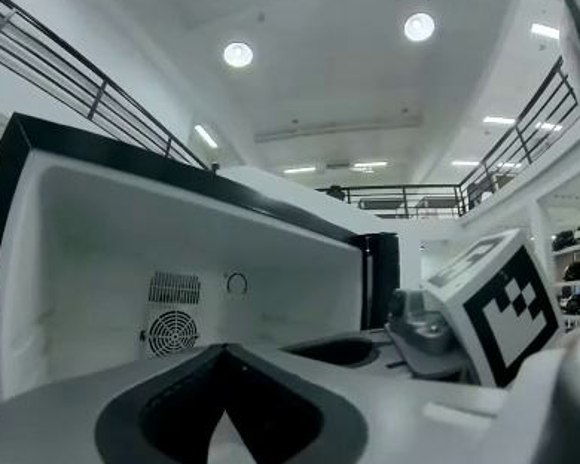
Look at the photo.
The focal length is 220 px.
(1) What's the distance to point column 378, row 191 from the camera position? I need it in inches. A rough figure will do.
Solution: about 218 in
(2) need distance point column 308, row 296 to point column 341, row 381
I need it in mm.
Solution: about 316 mm
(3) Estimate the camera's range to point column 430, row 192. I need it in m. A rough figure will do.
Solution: about 5.36 m
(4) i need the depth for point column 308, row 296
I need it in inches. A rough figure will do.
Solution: about 15 in
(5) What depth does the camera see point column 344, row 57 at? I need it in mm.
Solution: about 3775 mm
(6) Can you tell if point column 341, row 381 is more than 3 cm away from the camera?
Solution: yes
